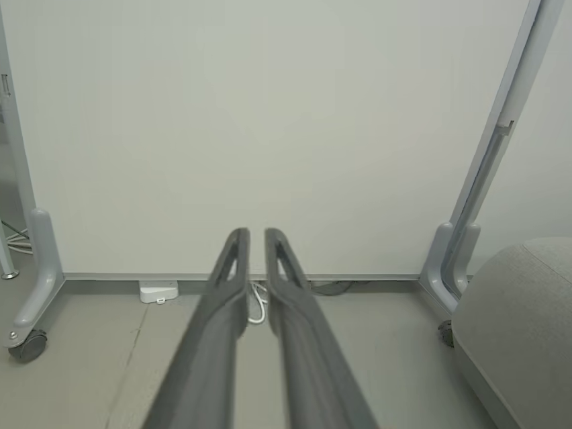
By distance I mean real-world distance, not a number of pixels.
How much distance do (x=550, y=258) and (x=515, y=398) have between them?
225mm

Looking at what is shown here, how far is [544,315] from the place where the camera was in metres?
0.48

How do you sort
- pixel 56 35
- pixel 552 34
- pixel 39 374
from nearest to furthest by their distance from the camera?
pixel 56 35
pixel 39 374
pixel 552 34

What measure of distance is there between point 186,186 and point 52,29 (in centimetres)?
36.0

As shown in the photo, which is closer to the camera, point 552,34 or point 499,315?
point 499,315

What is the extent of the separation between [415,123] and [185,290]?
26.85 inches

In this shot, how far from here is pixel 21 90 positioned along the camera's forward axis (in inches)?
22.02

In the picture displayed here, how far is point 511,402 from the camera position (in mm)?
514

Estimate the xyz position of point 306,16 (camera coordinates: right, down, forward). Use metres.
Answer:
(0.037, -0.355, 0.585)

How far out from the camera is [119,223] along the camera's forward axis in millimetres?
706

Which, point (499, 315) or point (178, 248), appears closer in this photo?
point (499, 315)

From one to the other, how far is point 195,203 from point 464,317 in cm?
58.8

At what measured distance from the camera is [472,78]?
2.251 ft

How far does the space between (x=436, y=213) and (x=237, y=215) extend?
488mm

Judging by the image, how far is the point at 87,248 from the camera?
72.0 cm

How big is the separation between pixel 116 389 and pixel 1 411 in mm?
189

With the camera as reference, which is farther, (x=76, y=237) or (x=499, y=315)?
(x=76, y=237)

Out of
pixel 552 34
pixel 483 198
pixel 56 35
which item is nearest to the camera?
pixel 56 35

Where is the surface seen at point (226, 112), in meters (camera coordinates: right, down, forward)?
(-0.115, -0.200, 0.637)

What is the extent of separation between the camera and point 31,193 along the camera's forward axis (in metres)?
0.64

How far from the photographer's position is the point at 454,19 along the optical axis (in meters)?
0.63

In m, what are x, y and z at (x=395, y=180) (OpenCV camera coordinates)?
(0.252, -0.079, 0.767)

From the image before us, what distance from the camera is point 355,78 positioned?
2.131ft
